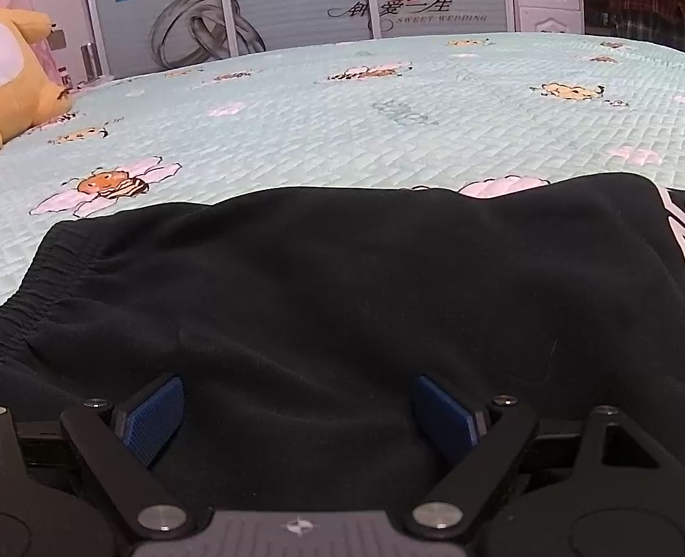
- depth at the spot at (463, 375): 141 mm
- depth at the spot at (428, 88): 577 mm
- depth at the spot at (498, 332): 152 mm
